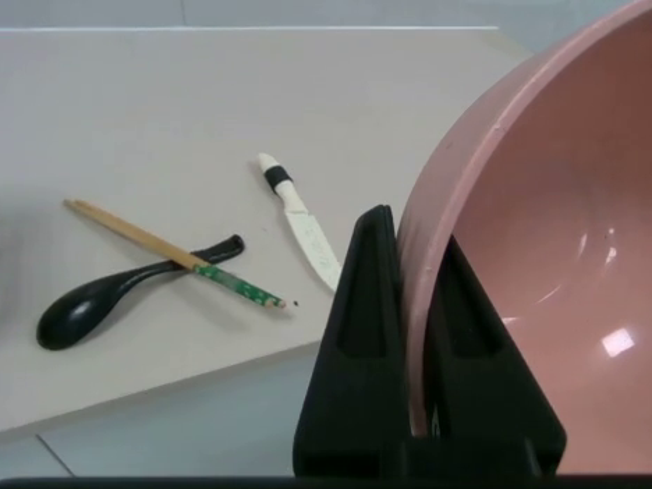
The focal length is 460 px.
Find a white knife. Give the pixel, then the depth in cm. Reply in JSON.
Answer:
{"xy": [297, 223], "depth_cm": 44.7}

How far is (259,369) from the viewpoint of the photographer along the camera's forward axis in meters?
0.36

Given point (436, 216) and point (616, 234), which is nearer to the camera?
point (436, 216)

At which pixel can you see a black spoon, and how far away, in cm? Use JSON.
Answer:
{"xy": [113, 296], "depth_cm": 35.2}

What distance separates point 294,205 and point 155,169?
15.7 centimetres

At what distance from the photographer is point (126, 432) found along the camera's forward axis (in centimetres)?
37.6

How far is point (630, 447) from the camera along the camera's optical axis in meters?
0.14

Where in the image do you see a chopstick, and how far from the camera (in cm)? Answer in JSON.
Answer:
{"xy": [176, 255], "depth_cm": 38.6}

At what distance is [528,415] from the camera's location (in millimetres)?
63

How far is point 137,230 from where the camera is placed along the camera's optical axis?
41.3cm

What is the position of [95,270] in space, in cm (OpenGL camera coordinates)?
(-18.8, -2.2, -39.4)

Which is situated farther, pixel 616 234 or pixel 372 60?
pixel 372 60

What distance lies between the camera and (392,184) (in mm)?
525

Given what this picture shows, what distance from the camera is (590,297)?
15.5 centimetres

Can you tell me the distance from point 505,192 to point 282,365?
273 mm

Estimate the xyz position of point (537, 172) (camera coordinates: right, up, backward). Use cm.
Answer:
(6.6, 2.3, -13.7)

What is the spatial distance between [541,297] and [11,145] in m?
0.54

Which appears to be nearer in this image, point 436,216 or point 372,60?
point 436,216

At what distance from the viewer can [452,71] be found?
78.5 cm

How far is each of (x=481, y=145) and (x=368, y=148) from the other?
1.656 feet
